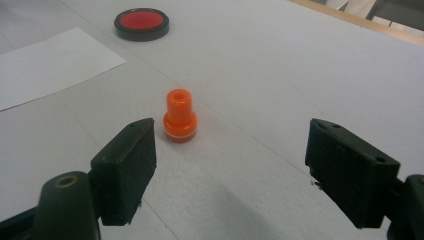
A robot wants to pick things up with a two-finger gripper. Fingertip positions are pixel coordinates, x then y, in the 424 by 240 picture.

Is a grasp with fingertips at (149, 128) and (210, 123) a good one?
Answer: Yes

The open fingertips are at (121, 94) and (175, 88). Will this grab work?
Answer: No

